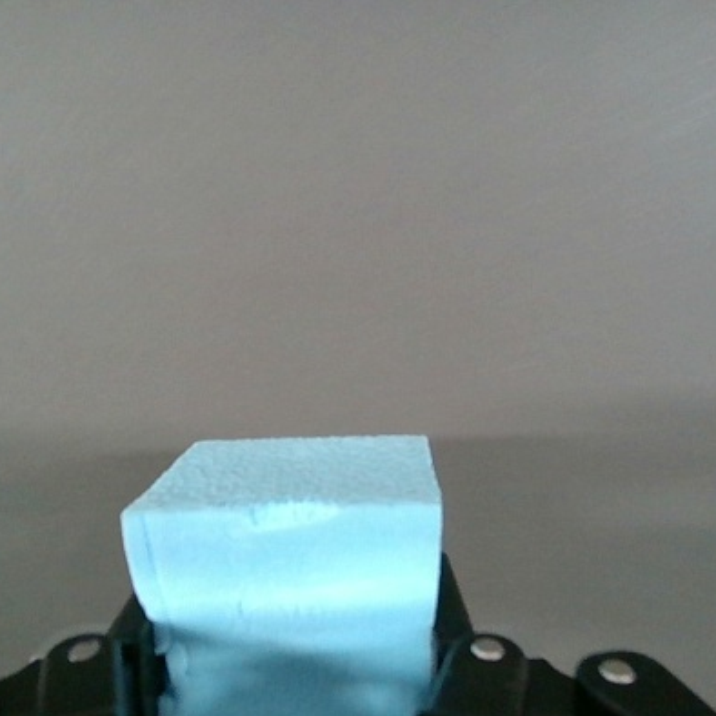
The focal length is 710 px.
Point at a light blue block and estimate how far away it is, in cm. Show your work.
Pixel: (282, 555)
Edge pixels: (146, 609), (433, 609)
Size in pixels = 433 - 146 = 287 px
Actual size ≈ 5.4 cm
Distance from the camera = focal length · actual size / size in pixels = 710 · 5.4 / 287 = 13.4 cm
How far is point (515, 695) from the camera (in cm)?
10.4
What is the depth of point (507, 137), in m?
0.258
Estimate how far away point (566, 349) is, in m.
0.266
